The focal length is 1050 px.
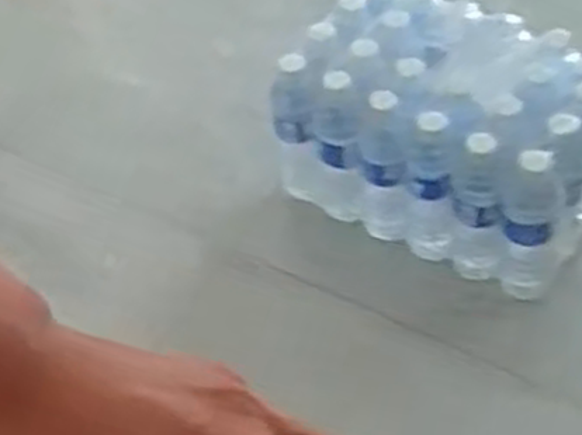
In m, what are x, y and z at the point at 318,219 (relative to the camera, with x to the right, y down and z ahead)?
(0.033, 0.002, 1.267)

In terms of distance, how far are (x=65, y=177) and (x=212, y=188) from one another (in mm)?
225

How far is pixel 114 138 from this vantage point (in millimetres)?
1475

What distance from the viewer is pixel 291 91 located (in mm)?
1201

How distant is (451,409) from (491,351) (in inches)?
3.16

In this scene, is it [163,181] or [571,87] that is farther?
[163,181]

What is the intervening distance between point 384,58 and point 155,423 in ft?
2.772

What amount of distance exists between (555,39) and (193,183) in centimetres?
50.4

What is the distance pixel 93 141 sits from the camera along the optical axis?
147.5cm

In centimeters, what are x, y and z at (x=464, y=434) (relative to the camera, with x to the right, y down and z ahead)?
(18.5, 23.2, 111.5)

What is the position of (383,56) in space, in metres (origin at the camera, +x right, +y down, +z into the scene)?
(0.101, -0.176, 1.150)

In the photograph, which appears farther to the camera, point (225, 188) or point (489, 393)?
point (225, 188)

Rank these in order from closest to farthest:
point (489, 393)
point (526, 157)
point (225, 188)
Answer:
point (526, 157) < point (489, 393) < point (225, 188)

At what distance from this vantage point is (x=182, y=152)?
4.629ft

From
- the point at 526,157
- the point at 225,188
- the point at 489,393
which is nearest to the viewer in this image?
the point at 526,157

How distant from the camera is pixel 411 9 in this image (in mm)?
1181

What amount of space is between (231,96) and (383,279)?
367 millimetres

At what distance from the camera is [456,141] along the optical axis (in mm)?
1082

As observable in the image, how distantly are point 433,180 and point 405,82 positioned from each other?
0.388 feet

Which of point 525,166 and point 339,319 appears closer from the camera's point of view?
point 525,166

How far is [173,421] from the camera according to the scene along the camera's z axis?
356 mm

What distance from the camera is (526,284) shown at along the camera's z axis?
1.180 metres

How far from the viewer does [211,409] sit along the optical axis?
1.190 feet
